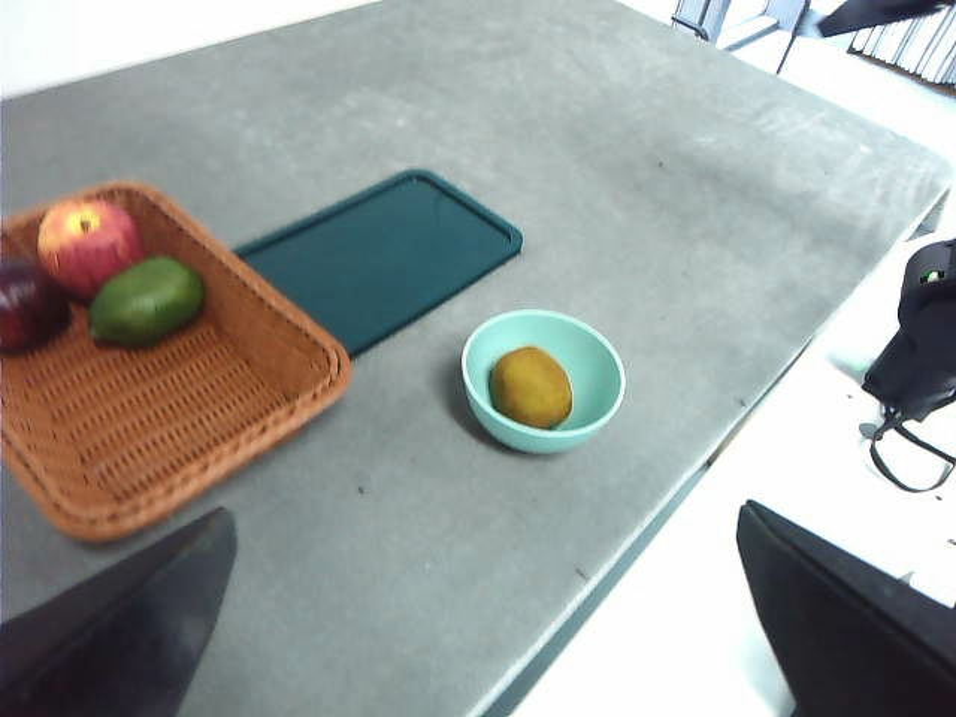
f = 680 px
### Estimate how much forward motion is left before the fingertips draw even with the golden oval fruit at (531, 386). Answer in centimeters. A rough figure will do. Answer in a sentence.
Along where the gripper points, the separation between its tips and the golden oval fruit at (531, 386) is 36 centimeters.

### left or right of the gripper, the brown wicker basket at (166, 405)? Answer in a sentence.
With respect to the fingers, the brown wicker basket at (166, 405) is located on the left.

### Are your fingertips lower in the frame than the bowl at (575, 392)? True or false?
True.

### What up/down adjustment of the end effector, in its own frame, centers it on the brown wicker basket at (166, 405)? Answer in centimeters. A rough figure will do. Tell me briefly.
The gripper should go 13 centimeters down.

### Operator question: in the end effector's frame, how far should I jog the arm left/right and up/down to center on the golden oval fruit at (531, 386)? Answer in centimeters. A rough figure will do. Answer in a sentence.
Move the gripper 3 centimeters to the right and 12 centimeters down.

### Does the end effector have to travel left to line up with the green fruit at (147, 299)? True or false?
True.

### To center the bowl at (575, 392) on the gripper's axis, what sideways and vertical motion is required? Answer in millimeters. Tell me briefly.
It's 69 millimeters to the right and 144 millimeters down.

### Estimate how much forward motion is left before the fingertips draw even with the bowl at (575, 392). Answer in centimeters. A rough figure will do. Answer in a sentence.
Projected onto the approach axis, the distance from the fingertips to the bowl at (575, 392) comes to 40 centimeters.

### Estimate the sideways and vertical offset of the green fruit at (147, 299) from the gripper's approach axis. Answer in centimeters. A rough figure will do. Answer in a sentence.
Move the gripper 24 centimeters to the left and 6 centimeters down.

